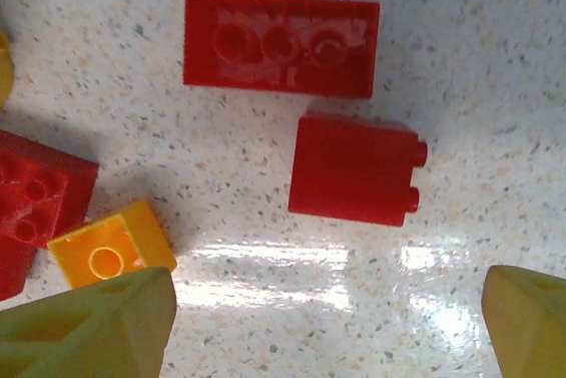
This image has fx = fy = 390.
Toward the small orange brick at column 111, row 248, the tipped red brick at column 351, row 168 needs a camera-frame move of 87 mm left, 30 mm down and 13 mm forward.
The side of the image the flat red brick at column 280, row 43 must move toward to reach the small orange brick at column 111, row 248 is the left.
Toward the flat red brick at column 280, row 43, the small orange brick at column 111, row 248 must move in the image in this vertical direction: up.
